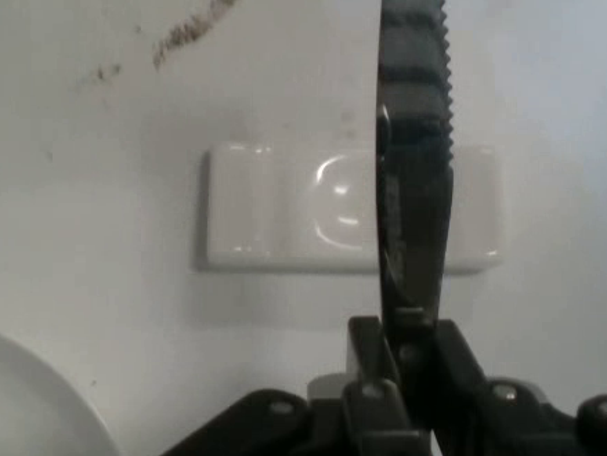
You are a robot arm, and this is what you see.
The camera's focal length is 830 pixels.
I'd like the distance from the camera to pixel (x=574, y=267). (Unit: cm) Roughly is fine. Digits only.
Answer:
32
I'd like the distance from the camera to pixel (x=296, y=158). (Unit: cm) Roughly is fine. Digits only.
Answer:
30
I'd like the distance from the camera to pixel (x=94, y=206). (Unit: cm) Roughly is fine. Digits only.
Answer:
30
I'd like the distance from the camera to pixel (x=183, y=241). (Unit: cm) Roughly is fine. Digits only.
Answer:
30
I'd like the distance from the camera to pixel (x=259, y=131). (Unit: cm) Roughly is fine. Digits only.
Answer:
31
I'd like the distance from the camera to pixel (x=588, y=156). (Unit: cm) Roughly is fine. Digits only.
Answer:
32
